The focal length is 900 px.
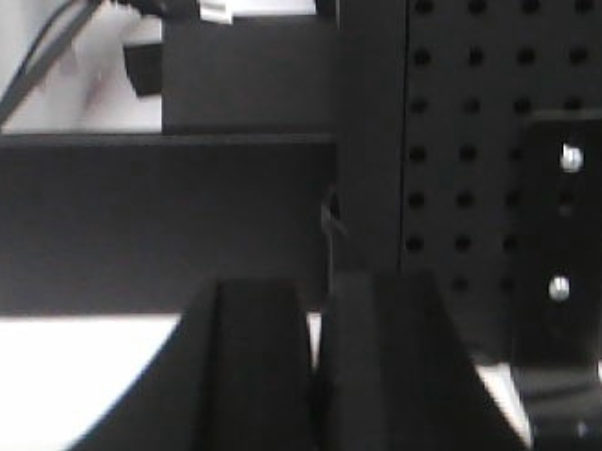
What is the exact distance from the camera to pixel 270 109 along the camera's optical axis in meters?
0.330

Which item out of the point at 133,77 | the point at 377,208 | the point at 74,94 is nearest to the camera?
the point at 377,208

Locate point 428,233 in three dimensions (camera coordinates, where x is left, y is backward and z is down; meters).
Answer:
(-0.042, -0.300, 0.003)

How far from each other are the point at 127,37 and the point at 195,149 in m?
0.240

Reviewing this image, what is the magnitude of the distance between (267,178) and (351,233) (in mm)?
43

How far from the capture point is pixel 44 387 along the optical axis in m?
0.324

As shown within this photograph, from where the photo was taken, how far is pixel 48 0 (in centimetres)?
100.4

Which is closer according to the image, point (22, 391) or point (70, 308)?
point (22, 391)

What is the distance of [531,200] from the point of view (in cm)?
29.2

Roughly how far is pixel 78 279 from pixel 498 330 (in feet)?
0.509

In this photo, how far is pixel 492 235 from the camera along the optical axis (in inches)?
11.84

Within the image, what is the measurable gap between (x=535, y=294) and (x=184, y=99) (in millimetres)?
141

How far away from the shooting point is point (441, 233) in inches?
11.83

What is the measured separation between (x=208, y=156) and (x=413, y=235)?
0.079 meters

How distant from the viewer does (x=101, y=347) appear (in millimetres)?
341

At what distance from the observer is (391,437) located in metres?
0.084

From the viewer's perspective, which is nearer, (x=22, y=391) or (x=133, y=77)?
(x=22, y=391)

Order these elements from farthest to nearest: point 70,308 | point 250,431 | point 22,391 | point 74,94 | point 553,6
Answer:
1. point 74,94
2. point 70,308
3. point 22,391
4. point 553,6
5. point 250,431

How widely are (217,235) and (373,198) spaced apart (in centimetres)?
7.0

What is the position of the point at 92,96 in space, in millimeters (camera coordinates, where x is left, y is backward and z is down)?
(112, -485, -70)

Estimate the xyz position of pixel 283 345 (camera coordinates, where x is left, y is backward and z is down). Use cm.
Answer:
(0.2, -9.9, 1.3)

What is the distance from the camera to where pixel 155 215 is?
33.4cm
